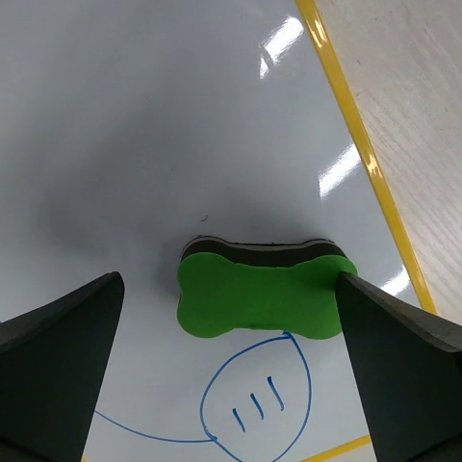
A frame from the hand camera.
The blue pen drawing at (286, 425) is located 0.112 m from the end effector's fingertips.
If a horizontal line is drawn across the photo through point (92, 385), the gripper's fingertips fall above it.
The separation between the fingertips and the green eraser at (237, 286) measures 0.007 m.
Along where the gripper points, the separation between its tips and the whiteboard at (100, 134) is 0.040 m.
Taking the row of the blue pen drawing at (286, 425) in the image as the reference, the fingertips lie above it.
